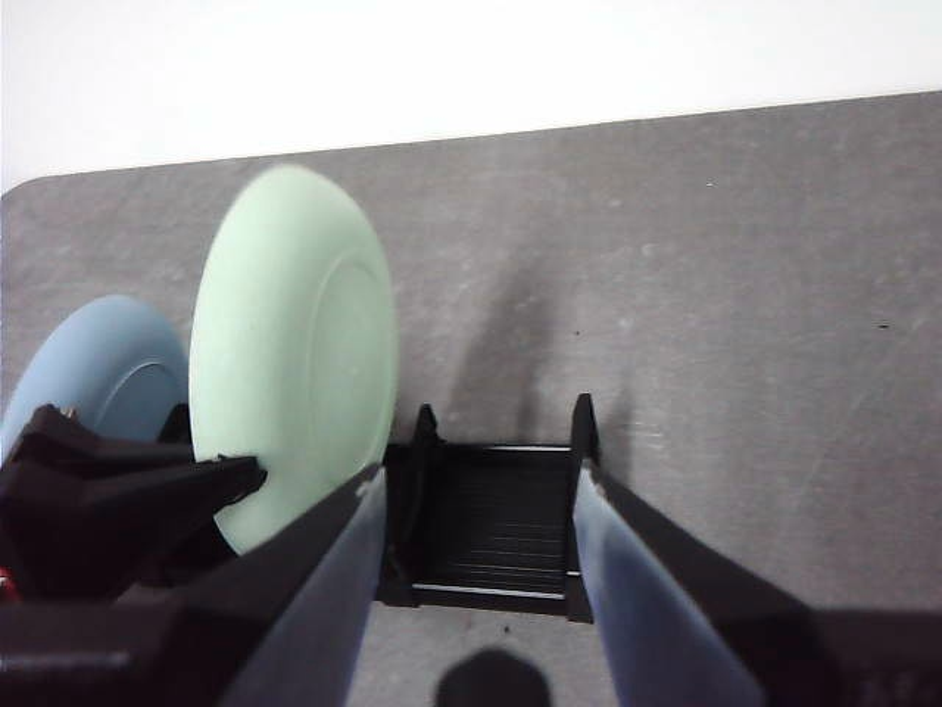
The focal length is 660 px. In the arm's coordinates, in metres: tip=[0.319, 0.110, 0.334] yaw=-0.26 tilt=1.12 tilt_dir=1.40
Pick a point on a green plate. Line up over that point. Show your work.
Green plate: at (296, 355)
Going straight down, the gripper lands: below the picture
Error right in the picture ≈ -0.103 m
Error up in the picture ≈ 0.137 m
Picture right, in the arm's axes = (cos(yaw), sin(yaw)) = (cos(-0.26), sin(-0.26)) = (0.966, -0.257)
Picture up, in the arm's axes = (-sin(yaw), cos(yaw)) = (0.257, 0.966)
Move = error right · picture right + error up · picture up = -0.103 · (0.966, -0.257) + 0.137 · (0.257, 0.966) = (-0.064, 0.159) m
New position = tip + move = (0.319, 0.110) + (-0.064, 0.159) = (0.255, 0.269) m
Length of the move = √((-0.064)² + 0.159²) = 0.171 m
Lined up to begin with (within 0.02 m)? 0.171 ≥ 0.02, so no
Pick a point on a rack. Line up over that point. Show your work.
Rack: at (493, 516)
Going straight down, the gripper lands: below the picture
Error right in the picture ≈ -0.047 m
Error up in the picture ≈ 0.166 m
Picture right, in the arm's axes = (cos(yaw), sin(yaw)) = (cos(-0.26), sin(-0.26)) = (0.966, -0.257)
Picture up, in the arm's axes = (-sin(yaw), cos(yaw)) = (0.257, 0.966)
Move = error right · picture right + error up · picture up = -0.047 · (0.966, -0.257) + 0.166 · (0.257, 0.966) = (-0.003, 0.172) m
New position = tip + move = (0.319, 0.110) + (-0.003, 0.172) = (0.316, 0.282) m
Length of the move = √((-0.003)² + 0.172²) = 0.172 m
Lined up to begin with (within 0.02 m)? 0.172 ≥ 0.02, so no
